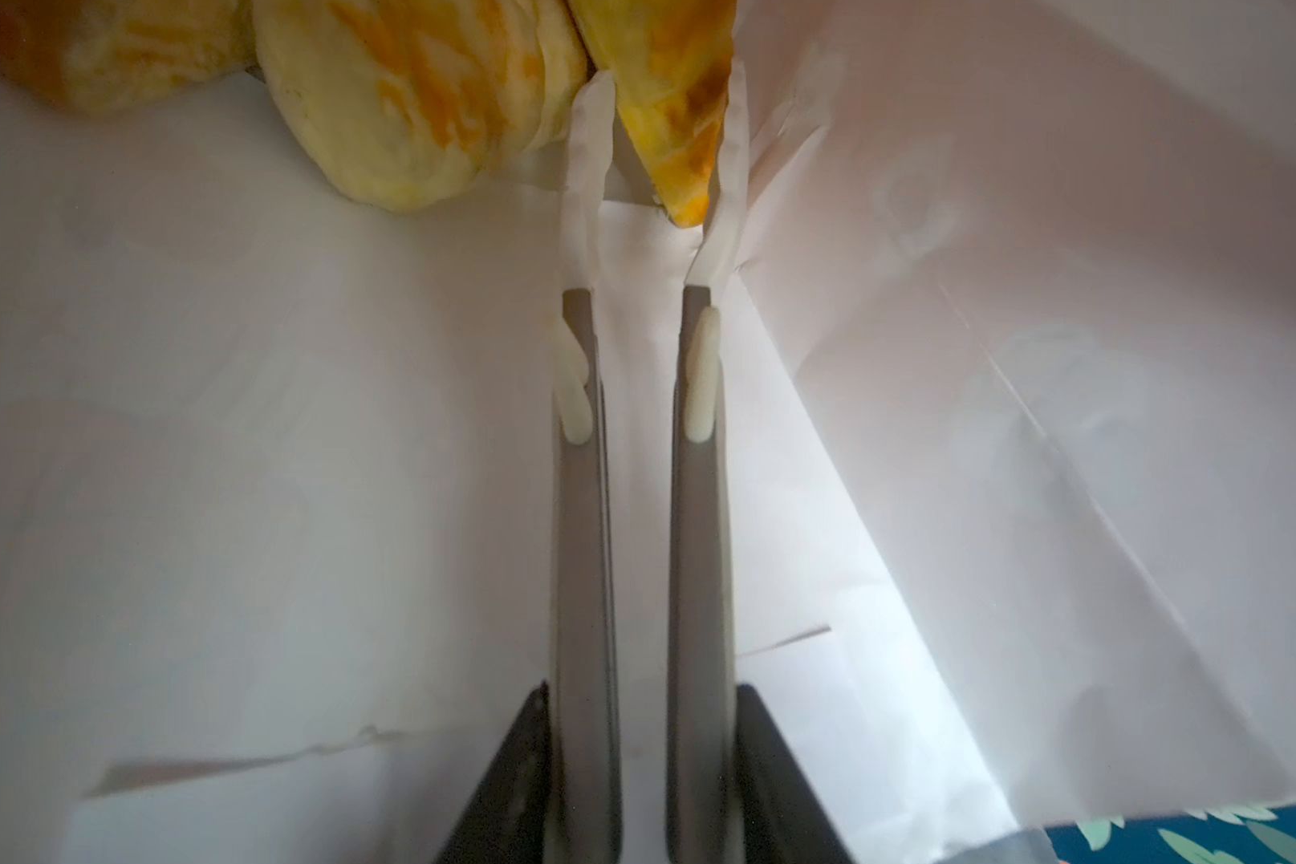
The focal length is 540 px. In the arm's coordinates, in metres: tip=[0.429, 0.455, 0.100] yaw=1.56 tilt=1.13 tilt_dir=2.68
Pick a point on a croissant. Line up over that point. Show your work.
Croissant: pixel (420, 50)
Going straight down, the gripper lands at: (635, 713)
Gap right in the picture ≈ -0.057 m
Gap up in the picture ≈ 0.137 m
Picture right, in the arm's axes = (cos(yaw), sin(yaw)) = (cos(1.56), sin(1.56)) = (0.011, 1.000)
Picture up, in the arm's axes = (-sin(yaw), cos(yaw)) = (-1.000, 0.011)
Move = gap right · picture right + gap up · picture up = -0.057 · (0.011, 1.000) + 0.137 · (-1.000, 0.011) = (-0.138, -0.055) m
New position = tip + move = (0.429, 0.455) + (-0.138, -0.055) = (0.291, 0.400) m
Length of the move = √((-0.138)² + (-0.055)²) = 0.149 m
Lined up before moving (within 0.02 m)? 0.149 ≥ 0.02, so no
